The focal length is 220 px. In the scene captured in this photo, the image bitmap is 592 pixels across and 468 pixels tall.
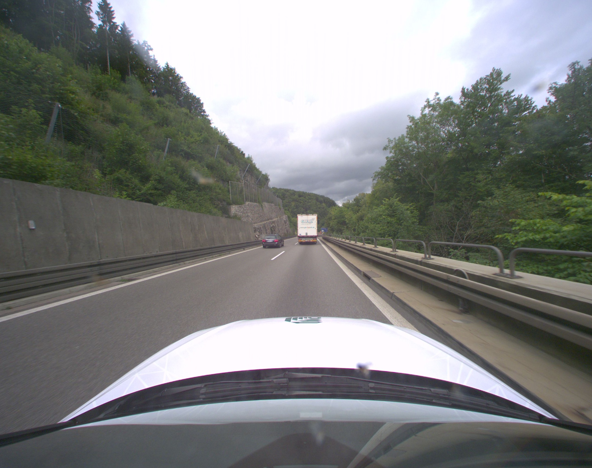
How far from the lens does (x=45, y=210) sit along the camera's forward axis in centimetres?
636

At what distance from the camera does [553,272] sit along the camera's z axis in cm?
760

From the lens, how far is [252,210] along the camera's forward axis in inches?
1331

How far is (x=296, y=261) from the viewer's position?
39.1 feet

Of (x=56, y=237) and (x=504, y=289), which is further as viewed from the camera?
(x=56, y=237)

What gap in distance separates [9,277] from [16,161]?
3.94 m

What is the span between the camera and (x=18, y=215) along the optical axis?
572cm

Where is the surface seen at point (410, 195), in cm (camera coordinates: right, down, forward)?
(1937, -636, 3885)

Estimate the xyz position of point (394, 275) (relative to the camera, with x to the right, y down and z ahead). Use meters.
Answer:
(2.87, 1.28, 6.77)

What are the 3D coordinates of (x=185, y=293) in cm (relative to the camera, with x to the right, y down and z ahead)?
(-303, 157, 583)

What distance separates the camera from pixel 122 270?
800 cm

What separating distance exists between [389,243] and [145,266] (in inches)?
917

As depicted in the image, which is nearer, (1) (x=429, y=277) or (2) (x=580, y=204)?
(1) (x=429, y=277)

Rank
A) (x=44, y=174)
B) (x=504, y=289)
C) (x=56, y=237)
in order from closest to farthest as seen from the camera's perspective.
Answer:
(x=504, y=289), (x=56, y=237), (x=44, y=174)

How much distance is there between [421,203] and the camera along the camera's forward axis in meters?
30.8

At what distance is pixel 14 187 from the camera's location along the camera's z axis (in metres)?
5.75

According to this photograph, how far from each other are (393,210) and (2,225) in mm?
29405

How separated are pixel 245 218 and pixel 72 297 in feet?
83.1

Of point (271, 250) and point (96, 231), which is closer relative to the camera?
point (96, 231)

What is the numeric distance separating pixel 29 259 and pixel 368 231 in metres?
25.7

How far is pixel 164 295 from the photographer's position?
5.66 m

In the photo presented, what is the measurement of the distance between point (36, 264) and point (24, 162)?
370 centimetres

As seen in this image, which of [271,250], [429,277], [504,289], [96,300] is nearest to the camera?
[504,289]
